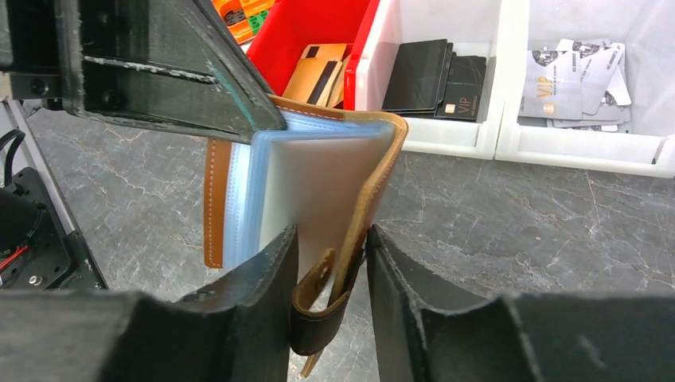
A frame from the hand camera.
the white bin seen at (634, 150) left/right of gripper = Right.
